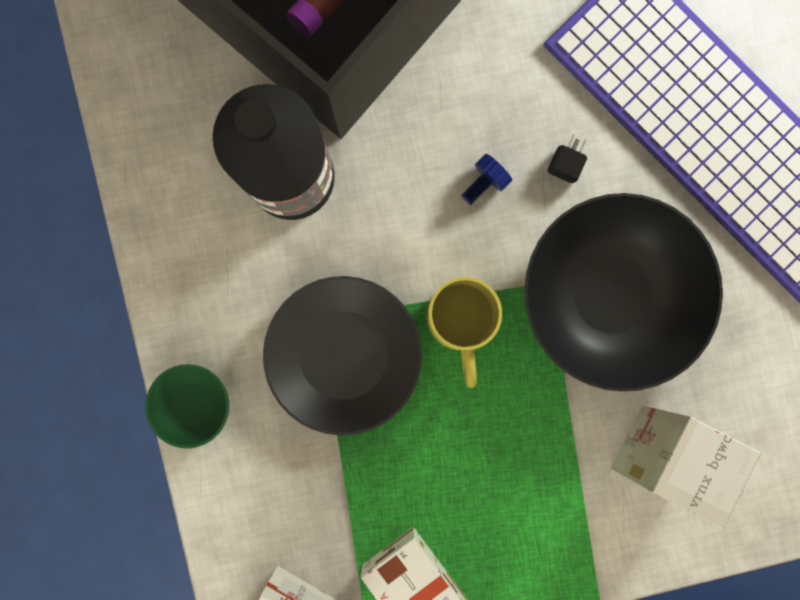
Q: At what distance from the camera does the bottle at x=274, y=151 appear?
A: 3.1 feet.
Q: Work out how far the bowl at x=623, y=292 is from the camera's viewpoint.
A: 4.0 feet.
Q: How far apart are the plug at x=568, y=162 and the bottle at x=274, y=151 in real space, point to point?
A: 1.2 feet.
